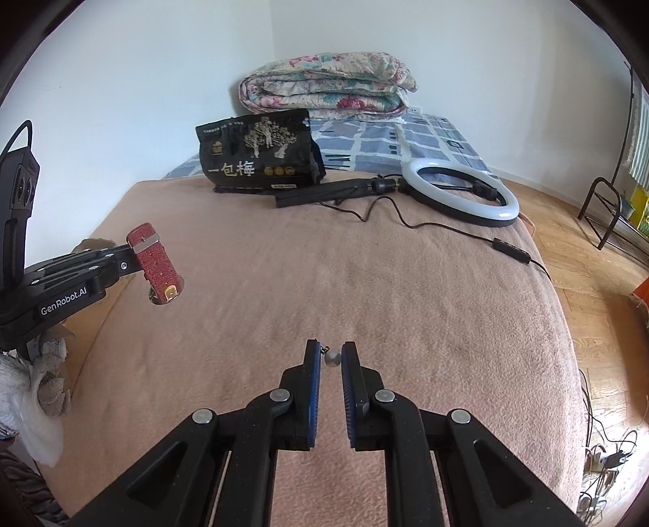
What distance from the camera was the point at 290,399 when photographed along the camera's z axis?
0.235 ft

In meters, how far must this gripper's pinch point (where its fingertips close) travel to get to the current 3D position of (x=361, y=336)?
0.12

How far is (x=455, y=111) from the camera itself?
41.27 inches

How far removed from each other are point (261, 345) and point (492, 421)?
236 mm

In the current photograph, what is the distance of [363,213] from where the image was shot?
14.91 inches

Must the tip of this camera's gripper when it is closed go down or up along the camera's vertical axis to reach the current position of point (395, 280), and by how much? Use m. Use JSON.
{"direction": "up", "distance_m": 0.038}

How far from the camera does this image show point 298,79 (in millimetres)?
775

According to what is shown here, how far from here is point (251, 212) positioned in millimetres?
397

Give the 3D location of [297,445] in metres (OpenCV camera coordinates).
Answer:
(-0.008, 0.047, 0.061)

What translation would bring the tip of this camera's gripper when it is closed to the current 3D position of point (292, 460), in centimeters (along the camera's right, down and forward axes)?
(-2.8, 10.7, 3.3)

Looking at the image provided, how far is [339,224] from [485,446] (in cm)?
34.0

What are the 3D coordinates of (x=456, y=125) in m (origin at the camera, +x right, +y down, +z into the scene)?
(0.769, -0.920, 1.111)

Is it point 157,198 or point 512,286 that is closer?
point 512,286

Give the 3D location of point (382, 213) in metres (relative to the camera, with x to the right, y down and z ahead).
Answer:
(0.087, -0.106, 0.374)

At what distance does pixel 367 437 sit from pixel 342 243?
28.7 centimetres

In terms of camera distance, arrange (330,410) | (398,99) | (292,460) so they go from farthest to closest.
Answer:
(398,99)
(330,410)
(292,460)

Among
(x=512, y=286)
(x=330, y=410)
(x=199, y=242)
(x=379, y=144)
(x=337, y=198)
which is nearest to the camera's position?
(x=330, y=410)

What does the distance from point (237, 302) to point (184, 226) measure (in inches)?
8.94

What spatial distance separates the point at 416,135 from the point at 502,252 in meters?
0.67

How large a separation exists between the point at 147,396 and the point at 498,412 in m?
0.35

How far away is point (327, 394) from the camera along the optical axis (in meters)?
0.20

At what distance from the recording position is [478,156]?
2.117 ft

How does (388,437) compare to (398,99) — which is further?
(398,99)

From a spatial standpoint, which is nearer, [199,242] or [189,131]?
[199,242]

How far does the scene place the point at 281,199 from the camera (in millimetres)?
384

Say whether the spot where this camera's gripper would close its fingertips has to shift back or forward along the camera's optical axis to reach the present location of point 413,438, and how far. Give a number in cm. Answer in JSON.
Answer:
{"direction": "back", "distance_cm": 7.6}

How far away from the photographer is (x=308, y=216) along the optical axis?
378 mm
